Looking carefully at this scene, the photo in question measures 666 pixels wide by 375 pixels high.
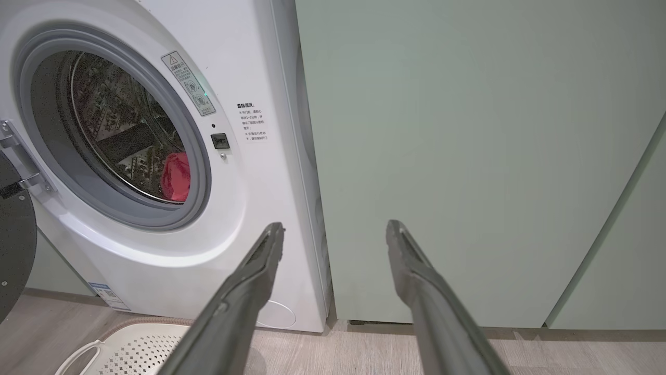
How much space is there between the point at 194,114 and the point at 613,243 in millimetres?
634

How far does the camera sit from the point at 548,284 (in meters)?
0.420

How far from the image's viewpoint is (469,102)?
0.285 metres

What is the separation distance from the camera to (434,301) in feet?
0.227

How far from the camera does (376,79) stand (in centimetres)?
28.3

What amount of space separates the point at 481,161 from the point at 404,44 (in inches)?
6.81

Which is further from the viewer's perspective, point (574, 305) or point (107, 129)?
point (107, 129)

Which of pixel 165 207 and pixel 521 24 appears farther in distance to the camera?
pixel 165 207

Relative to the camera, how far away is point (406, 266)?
0.263 feet

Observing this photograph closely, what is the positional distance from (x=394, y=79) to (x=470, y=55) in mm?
80

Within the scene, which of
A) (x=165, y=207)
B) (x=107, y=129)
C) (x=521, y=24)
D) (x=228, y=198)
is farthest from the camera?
(x=107, y=129)

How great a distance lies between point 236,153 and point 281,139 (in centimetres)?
8.0

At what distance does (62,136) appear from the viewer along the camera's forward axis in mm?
433

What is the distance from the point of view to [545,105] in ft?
0.911

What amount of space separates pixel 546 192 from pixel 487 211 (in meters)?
0.076

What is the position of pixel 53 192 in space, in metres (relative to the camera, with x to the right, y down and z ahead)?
(-0.530, 0.007, 0.465)

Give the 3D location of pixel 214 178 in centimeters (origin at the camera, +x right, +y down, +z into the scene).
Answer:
(-18.1, -1.4, 39.6)

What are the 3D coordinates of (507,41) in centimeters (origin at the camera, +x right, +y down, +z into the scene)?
(18.0, -14.9, 25.1)

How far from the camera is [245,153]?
34.2cm

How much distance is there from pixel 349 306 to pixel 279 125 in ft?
1.251

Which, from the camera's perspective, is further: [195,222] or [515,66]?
[195,222]

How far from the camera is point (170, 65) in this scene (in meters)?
0.307

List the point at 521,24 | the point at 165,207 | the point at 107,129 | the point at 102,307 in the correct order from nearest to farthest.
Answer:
the point at 521,24 → the point at 165,207 → the point at 107,129 → the point at 102,307
